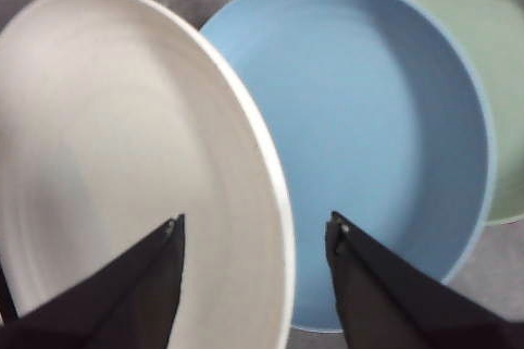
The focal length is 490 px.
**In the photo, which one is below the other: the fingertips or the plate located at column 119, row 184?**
The fingertips.

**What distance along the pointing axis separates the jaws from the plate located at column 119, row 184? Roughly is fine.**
10 centimeters.

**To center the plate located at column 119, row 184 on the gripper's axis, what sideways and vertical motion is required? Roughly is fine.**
Left: 7 centimeters and down: 3 centimeters.

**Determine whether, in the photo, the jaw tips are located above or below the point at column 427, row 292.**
Above.

